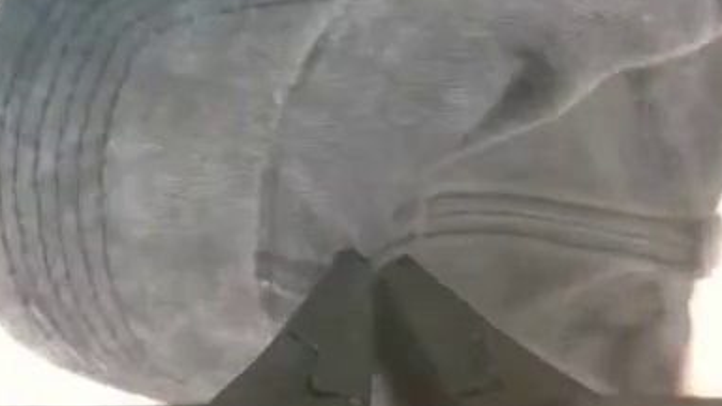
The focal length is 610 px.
When point (536, 64) and point (711, 348) are compared by camera distance, the farther is point (711, 348).
Judging by eye, point (76, 179) is 12.9 centimetres from the camera.
From the lens, point (610, 384) is about 13.7 centimetres away.
The distance separating point (610, 384) and point (190, 192) is roughly 9.9 centimetres.
The depth of point (395, 104) is 11.5 centimetres.
Point (190, 192) is at a depth of 12.7 centimetres.
